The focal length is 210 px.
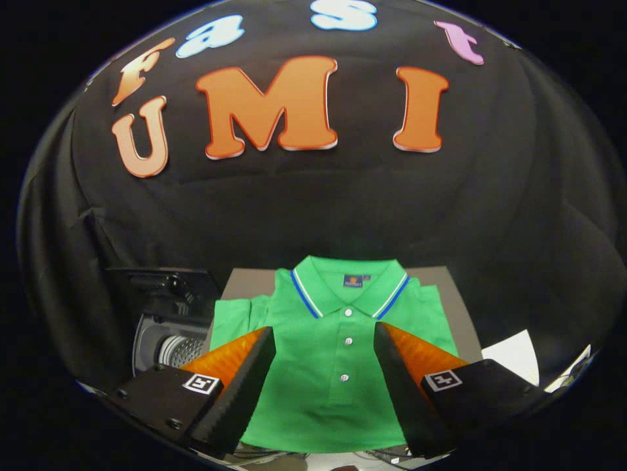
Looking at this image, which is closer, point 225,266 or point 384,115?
point 384,115

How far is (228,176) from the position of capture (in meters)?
0.619

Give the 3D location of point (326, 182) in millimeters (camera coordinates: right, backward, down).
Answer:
(39, -623, -186)

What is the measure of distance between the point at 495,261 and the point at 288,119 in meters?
1.208

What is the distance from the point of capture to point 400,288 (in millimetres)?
263

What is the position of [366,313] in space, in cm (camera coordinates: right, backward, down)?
(6.6, -24.1, 11.1)

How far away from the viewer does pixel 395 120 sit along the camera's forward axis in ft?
1.574

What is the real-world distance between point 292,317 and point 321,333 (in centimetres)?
4.6

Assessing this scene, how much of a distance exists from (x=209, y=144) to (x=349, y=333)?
0.677 metres

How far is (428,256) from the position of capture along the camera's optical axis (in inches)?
31.29

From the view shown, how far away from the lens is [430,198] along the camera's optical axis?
632 mm

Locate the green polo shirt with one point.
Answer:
(332, 367)

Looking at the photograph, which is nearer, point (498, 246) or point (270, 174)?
point (270, 174)

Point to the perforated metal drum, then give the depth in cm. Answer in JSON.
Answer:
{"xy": [179, 350], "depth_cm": 48.8}

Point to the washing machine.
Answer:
(164, 327)

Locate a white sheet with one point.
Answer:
(512, 357)

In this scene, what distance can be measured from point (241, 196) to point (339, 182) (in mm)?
322

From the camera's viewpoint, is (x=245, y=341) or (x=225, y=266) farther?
(x=225, y=266)

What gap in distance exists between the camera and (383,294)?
25.9cm

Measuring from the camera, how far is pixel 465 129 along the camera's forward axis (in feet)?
1.482

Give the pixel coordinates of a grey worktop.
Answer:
[457,307]

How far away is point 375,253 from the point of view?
2.607 ft
